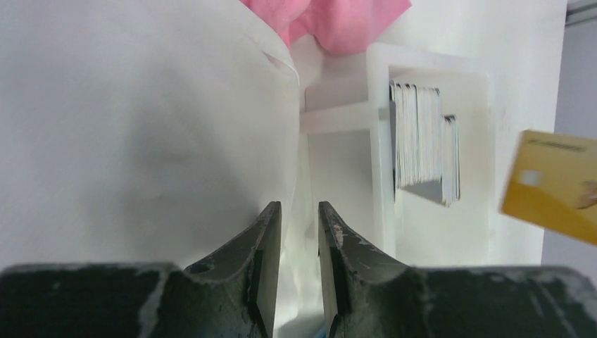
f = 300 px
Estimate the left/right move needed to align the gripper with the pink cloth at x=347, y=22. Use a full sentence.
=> With respect to the gripper tips, the lateral displacement of the pink cloth at x=347, y=22 is 3.1 centimeters to the right.
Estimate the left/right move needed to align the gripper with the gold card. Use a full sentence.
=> With respect to the gripper tips, the lateral displacement of the gold card is 13.8 centimeters to the right.
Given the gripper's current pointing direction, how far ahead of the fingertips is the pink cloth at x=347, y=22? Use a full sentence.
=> The forward distance from the fingertips along the tool axis to the pink cloth at x=347, y=22 is 11.5 centimeters.
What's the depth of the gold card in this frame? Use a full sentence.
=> The range from the camera to the gold card is 16.6 centimeters.
